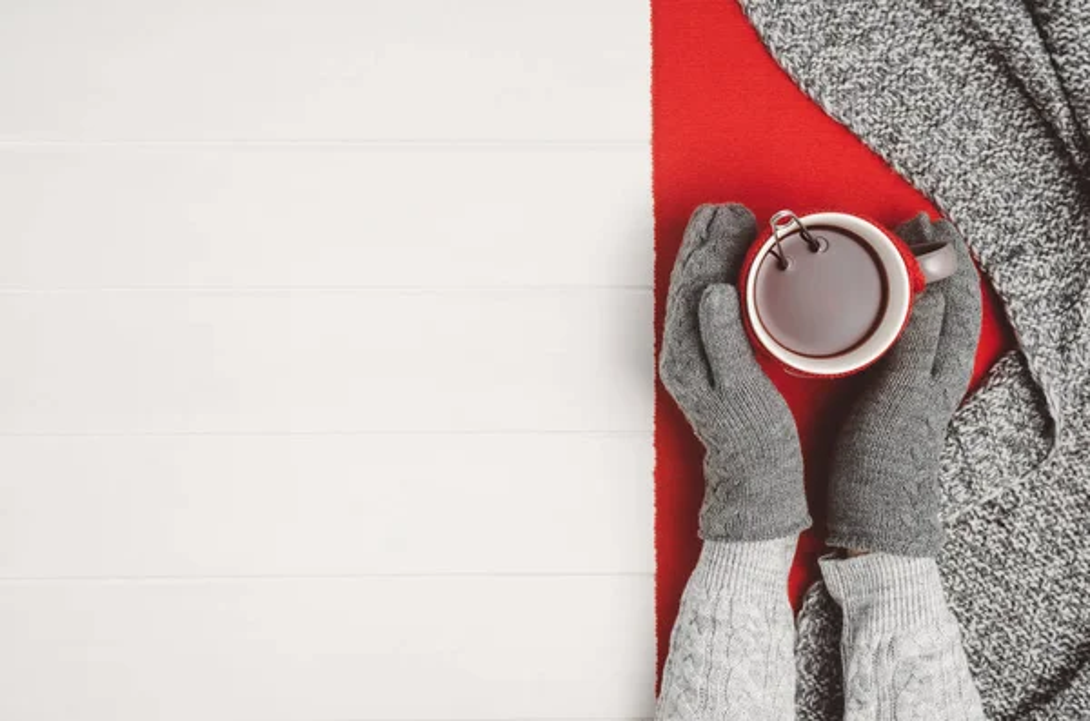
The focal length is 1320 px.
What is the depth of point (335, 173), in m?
0.860
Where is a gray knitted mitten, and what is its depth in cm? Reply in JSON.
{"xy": [909, 418], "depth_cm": 81.7}
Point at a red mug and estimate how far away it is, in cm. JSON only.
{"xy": [834, 291], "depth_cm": 75.4}
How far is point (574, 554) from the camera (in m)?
0.854
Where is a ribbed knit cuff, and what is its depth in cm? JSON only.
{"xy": [887, 591], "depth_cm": 80.7}
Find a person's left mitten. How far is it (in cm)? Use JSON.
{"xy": [729, 389], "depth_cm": 81.0}
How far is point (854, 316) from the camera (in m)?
0.752
